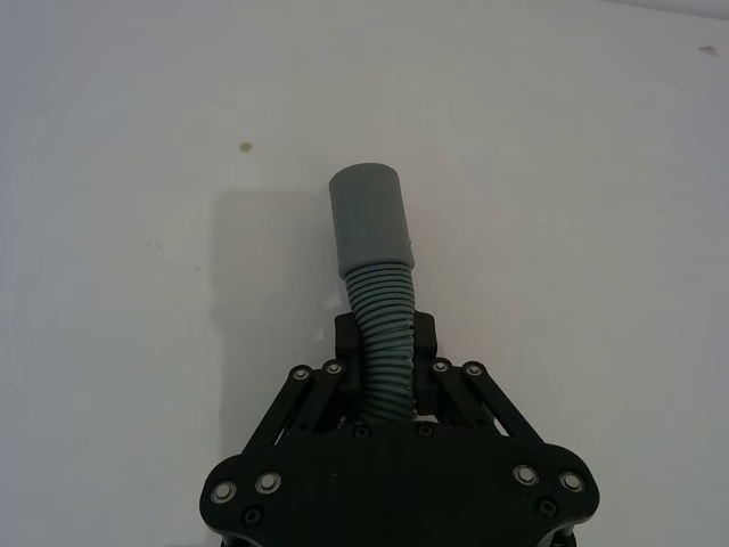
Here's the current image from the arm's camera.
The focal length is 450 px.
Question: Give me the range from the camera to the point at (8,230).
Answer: about 19.1 cm

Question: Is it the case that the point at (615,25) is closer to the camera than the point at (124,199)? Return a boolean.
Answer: false

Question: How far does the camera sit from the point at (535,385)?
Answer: about 18.8 cm

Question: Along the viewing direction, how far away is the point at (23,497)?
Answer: about 15.4 cm

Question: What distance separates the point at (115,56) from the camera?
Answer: about 25.0 cm

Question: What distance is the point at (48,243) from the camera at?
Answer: about 18.9 cm

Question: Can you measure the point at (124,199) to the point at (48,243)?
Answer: about 3.6 cm

